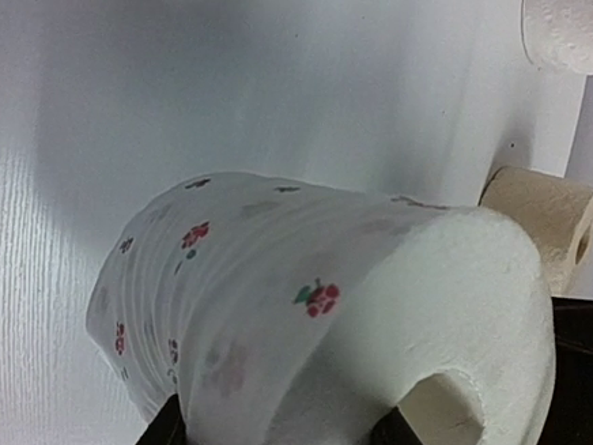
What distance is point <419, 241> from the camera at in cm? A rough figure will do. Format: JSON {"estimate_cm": 7}
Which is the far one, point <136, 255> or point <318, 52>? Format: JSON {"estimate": "point <318, 52>"}
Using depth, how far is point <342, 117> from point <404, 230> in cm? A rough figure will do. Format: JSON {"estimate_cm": 23}
